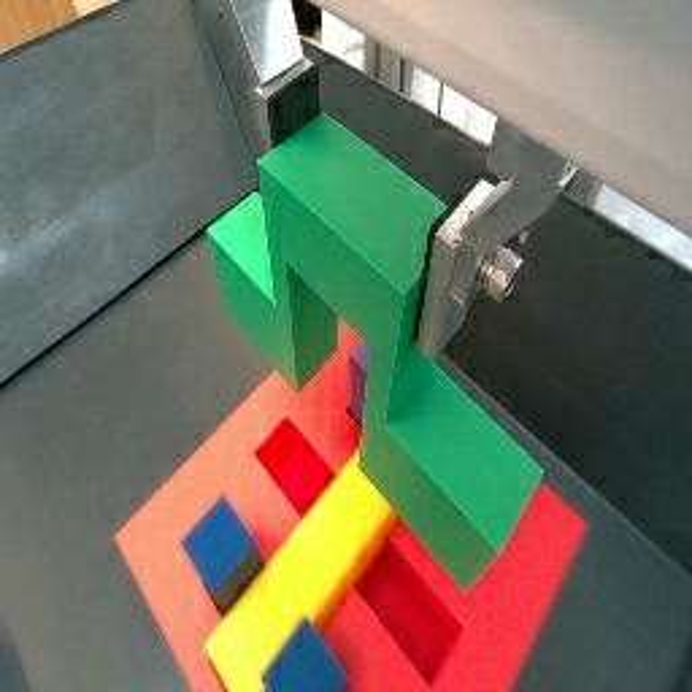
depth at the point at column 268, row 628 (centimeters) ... 23.6
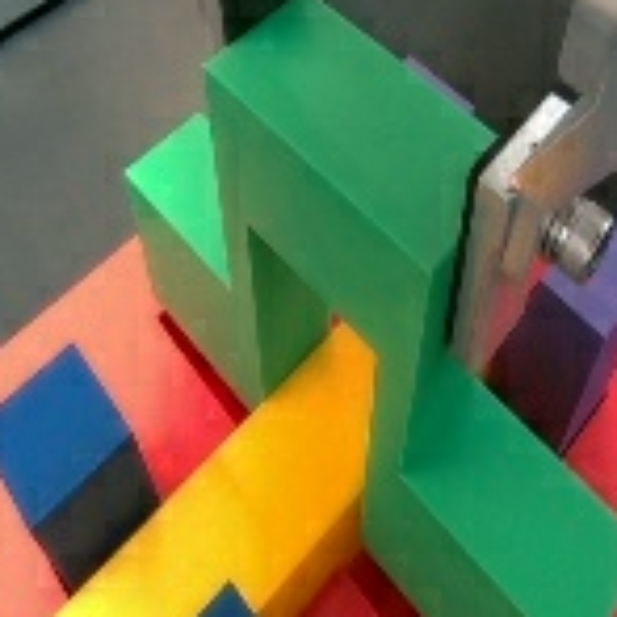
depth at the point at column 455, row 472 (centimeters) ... 16.0
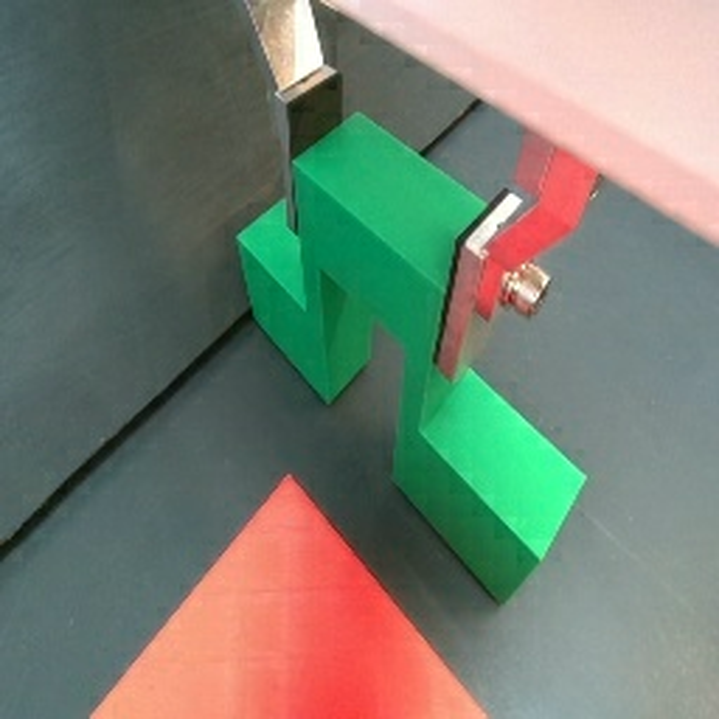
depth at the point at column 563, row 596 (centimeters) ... 18.1
